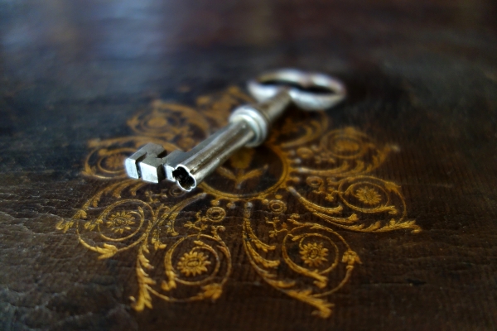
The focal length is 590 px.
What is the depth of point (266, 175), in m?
0.135
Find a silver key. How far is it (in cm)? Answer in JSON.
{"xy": [238, 128], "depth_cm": 13.5}
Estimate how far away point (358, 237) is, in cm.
11.9
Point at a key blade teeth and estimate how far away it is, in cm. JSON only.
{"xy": [147, 163], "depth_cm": 12.0}
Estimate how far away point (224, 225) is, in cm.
12.0
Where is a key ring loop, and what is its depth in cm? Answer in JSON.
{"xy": [299, 88], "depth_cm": 17.1}
